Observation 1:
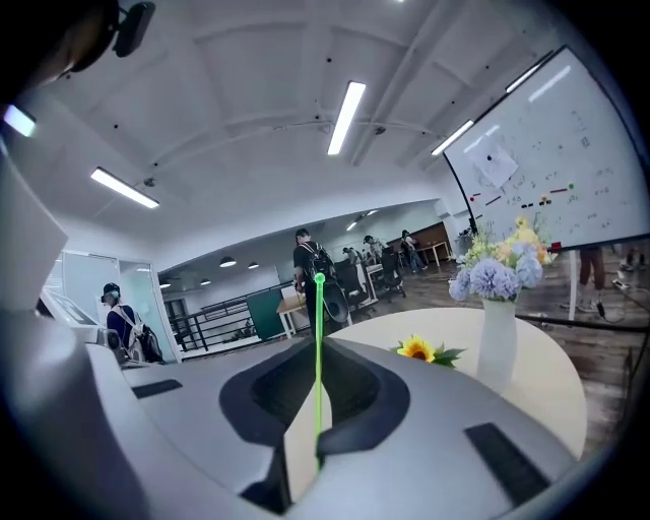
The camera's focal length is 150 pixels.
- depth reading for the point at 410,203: 3.71 meters
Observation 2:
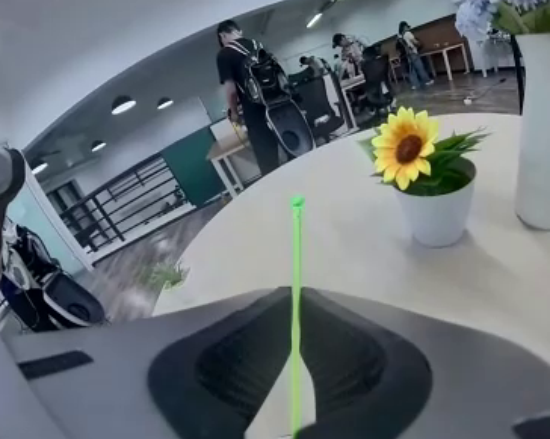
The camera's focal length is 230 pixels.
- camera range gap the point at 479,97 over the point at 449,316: 1.88 meters
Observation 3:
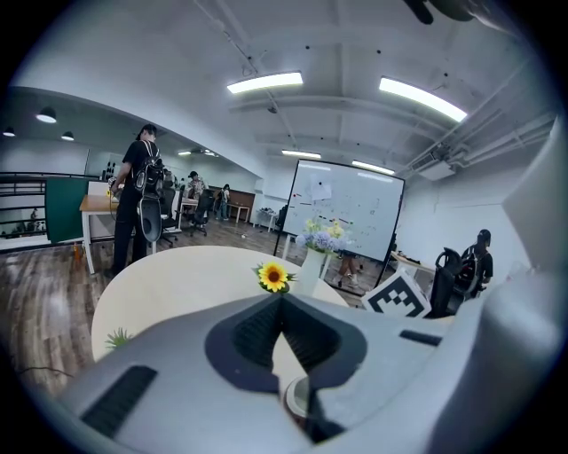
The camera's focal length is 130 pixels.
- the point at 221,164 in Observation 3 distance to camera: 4.57 meters
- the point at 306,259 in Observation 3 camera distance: 0.52 meters
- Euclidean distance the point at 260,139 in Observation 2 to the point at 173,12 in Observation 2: 2.06 meters
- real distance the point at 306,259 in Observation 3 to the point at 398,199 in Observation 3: 1.24 meters
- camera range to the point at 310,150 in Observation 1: 2.81 meters
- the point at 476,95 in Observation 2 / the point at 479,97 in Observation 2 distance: 0.13 meters
